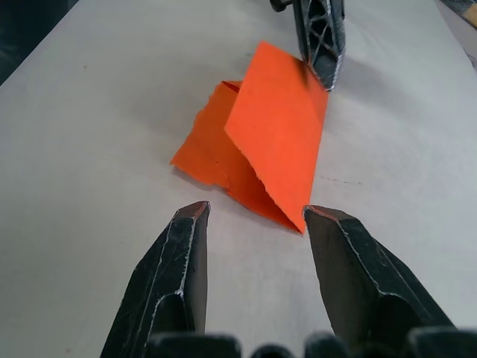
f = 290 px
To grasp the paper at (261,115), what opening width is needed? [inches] 2.8 inches
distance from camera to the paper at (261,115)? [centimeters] 14.6 centimeters
